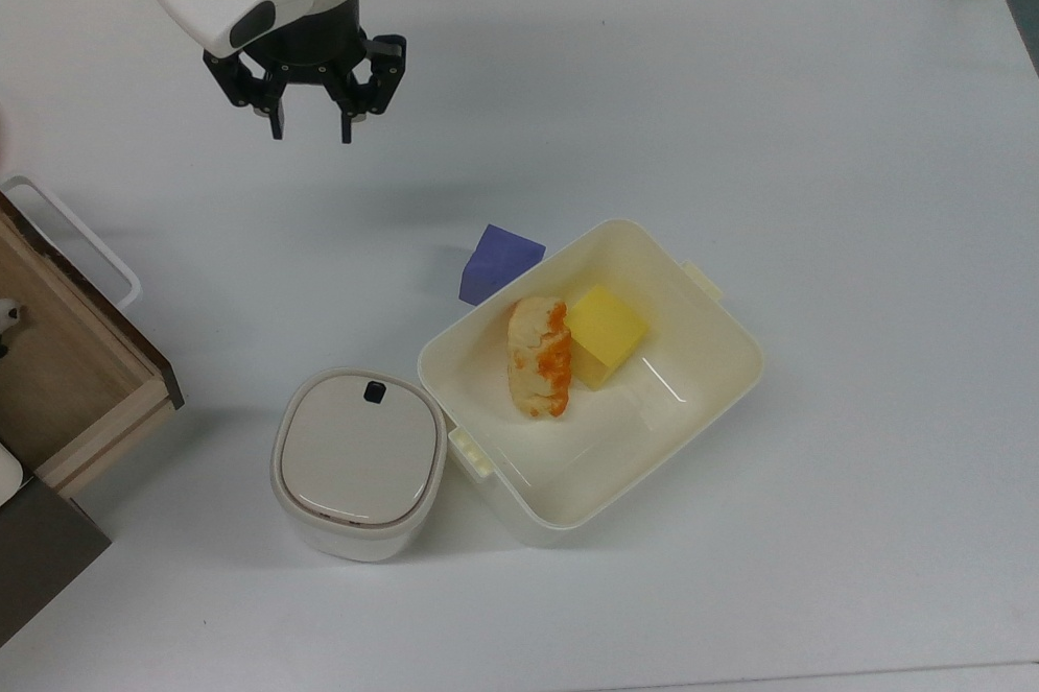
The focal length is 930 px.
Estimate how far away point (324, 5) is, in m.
0.541
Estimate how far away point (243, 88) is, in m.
0.675
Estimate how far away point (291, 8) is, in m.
0.529
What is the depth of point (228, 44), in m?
0.520
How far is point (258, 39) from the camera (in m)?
0.590
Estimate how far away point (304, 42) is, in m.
0.577
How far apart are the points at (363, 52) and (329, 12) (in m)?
0.068
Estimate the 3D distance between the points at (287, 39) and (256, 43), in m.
0.030
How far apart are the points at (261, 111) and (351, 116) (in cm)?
6.8
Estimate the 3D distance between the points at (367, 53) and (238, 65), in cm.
9.7
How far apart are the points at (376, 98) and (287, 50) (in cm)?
10.0
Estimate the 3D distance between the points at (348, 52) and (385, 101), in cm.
5.8
